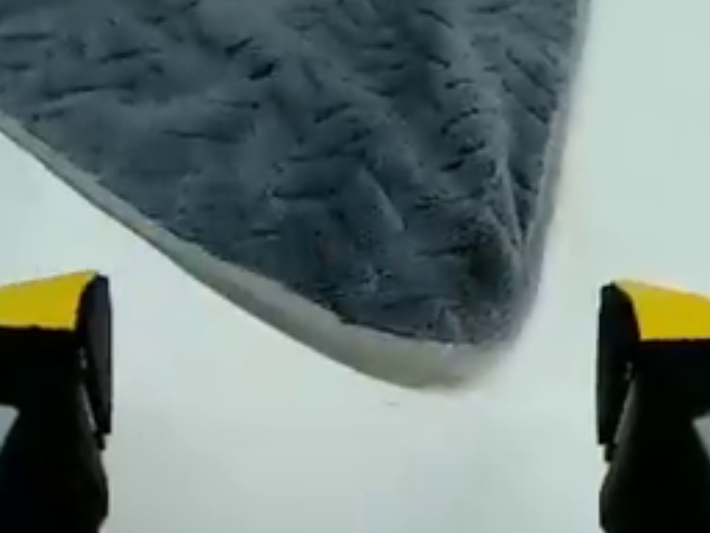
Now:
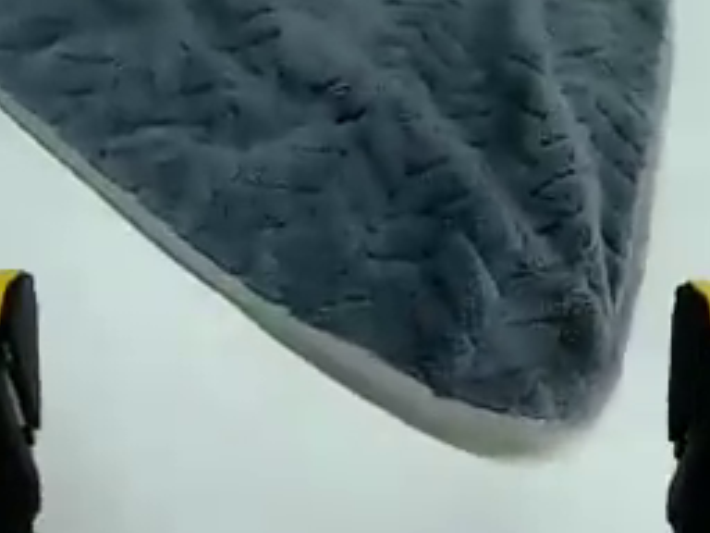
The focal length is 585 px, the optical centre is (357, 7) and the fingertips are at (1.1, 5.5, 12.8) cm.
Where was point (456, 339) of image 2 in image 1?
[359, 268]
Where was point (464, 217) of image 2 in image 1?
[365, 155]
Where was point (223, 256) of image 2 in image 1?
[143, 202]
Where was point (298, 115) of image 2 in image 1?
[215, 74]
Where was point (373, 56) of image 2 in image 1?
[287, 21]
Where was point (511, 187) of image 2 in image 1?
[419, 130]
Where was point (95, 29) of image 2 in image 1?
[31, 11]
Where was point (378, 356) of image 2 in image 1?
[287, 287]
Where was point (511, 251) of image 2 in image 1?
[414, 185]
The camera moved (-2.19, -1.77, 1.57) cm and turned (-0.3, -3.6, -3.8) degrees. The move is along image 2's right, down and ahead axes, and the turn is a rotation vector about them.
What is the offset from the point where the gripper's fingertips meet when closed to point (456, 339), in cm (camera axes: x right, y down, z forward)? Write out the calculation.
Same point in image 1: (359, 268)
Lens distortion: too large to triangulate
Estimated depth ~ 14.6 cm
Right of the camera ~ 2.8 cm
Down from the camera ~ 9.5 cm
From the fingertips = (right, down, depth) - fingertips = (2.8, 9.5, 14.6) - (1.1, 5.5, 12.8) = (1.7, 4.0, 1.8) cm
Between the fingers? no
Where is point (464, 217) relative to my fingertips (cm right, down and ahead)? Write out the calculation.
Same point in image 1: (365, 155)
Lens distortion: too large to triangulate
Estimated depth ~ 18.0 cm
Right of the camera ~ 3.5 cm
Down from the camera ~ 6.9 cm
From the fingertips = (right, down, depth) - fingertips = (3.5, 6.9, 18.0) - (1.1, 5.5, 12.8) = (2.4, 1.4, 5.2) cm
Between the fingers? no
